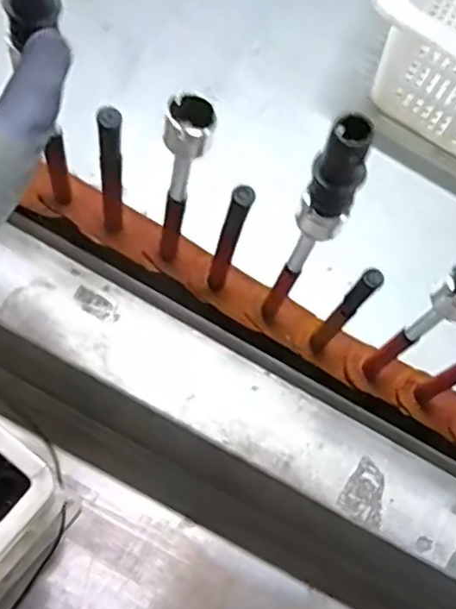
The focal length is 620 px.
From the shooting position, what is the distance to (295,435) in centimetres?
54.6

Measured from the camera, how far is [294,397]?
0.561 metres

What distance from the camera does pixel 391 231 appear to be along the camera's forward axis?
66.1 centimetres

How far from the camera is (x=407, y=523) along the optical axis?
20.82 inches

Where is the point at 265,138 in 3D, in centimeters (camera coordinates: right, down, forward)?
(4.1, -17.4, 68.7)

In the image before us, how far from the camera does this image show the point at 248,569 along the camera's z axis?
0.656 meters

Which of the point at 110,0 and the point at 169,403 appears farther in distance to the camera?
the point at 110,0

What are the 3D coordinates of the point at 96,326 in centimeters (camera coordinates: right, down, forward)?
(-11.6, 2.2, 55.9)

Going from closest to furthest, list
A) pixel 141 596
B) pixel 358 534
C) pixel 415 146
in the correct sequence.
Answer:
pixel 141 596 < pixel 415 146 < pixel 358 534

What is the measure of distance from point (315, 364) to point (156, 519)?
261 millimetres

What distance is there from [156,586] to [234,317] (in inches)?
12.19

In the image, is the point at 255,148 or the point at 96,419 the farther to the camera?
the point at 96,419

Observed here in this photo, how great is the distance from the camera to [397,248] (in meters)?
0.664

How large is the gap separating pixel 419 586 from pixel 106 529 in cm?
41.5

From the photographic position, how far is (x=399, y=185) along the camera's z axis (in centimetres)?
64.4

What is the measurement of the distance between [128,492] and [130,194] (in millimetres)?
315

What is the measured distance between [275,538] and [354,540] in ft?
0.369

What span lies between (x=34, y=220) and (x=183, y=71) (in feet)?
0.766

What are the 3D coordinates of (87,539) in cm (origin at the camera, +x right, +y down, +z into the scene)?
(-15.2, 25.4, 64.7)

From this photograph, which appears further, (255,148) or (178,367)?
(255,148)

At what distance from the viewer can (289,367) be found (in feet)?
1.853

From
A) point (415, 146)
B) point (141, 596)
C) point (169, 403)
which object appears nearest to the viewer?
point (169, 403)

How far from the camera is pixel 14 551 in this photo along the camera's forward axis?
0.516 metres
